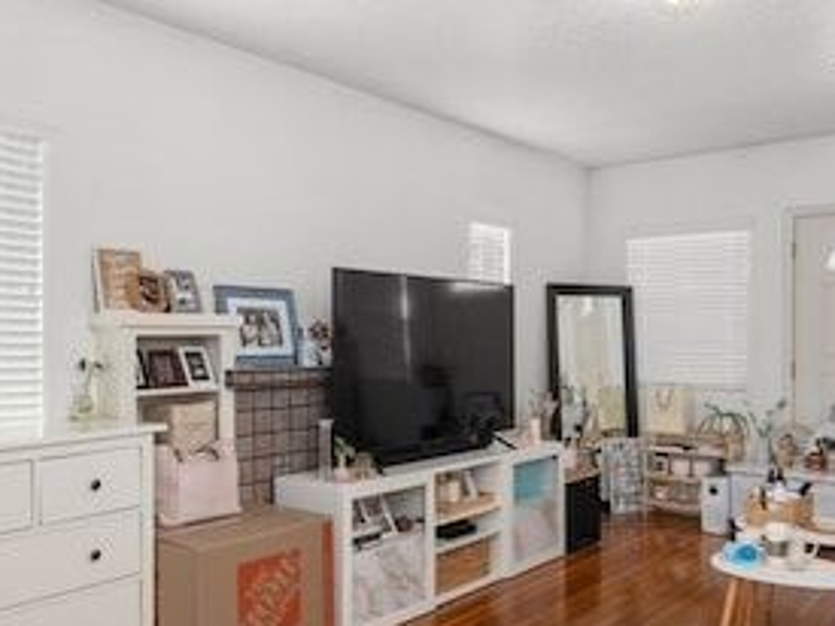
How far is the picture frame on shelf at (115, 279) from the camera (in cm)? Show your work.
Endpoints: (116, 247), (116, 311)
Actual size ~ 25.0 cm
Size in the image = 311 - 247 = 64 px
Focal length ~ 820 px
Depth = focal length * actual size / size in the image = 820 * 25.0 / 64 = 320.3 cm
